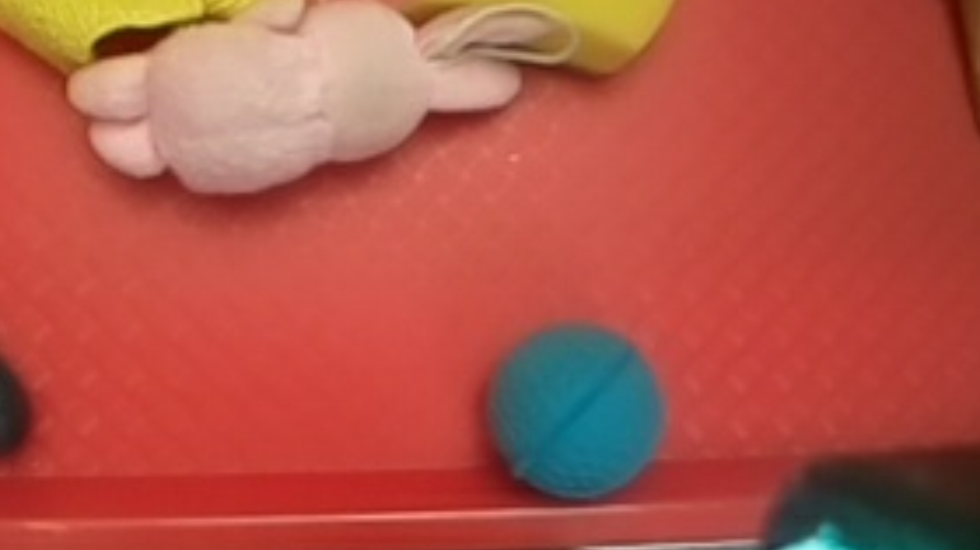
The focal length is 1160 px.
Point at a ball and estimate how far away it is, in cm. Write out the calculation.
Location: (575, 411)
Edges: (513, 351), (637, 475)
Size in the image = √((637 − 513)² + (475 − 351)²) = 175 px
Real size ≈ 4.0 cm
Distance = focal length × real size ÷ size in the image = 1160 × 4.0 ÷ 175 = 26.5 cm
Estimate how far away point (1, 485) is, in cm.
28.7
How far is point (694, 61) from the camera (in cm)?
30.3
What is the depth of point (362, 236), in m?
0.297
